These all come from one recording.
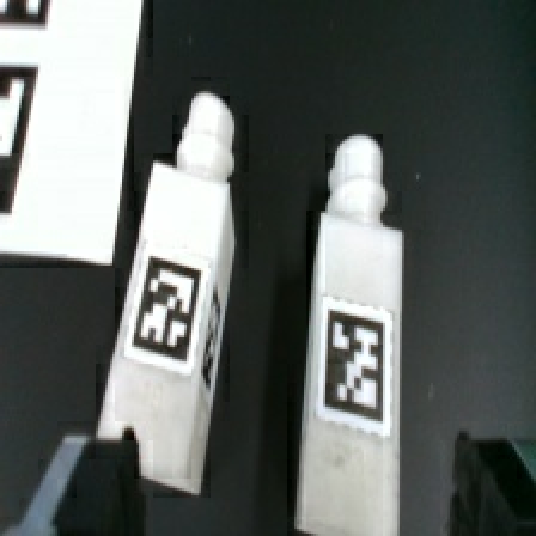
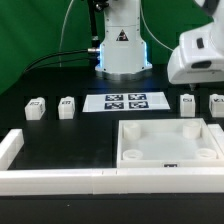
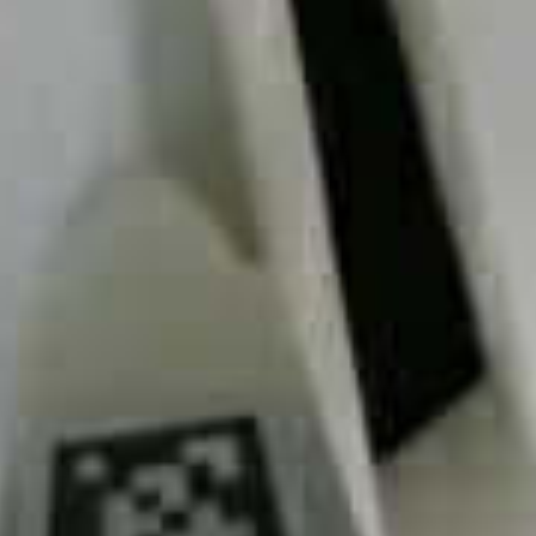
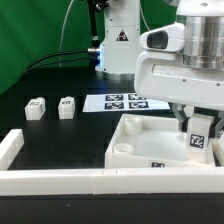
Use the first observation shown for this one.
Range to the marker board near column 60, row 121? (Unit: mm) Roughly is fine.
187
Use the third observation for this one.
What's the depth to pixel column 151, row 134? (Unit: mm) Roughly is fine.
134
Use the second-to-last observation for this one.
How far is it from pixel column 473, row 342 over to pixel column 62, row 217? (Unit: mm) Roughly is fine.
61
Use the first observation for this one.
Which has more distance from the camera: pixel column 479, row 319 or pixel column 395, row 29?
pixel column 395, row 29
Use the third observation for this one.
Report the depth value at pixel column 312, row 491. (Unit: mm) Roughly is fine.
78
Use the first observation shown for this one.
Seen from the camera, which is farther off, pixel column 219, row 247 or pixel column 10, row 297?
pixel column 10, row 297
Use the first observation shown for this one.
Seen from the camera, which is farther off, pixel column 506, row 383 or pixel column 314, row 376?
pixel column 506, row 383
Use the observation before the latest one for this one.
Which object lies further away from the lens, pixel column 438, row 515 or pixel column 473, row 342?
pixel column 473, row 342
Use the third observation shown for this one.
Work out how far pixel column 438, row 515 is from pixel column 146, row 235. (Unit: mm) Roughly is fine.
42
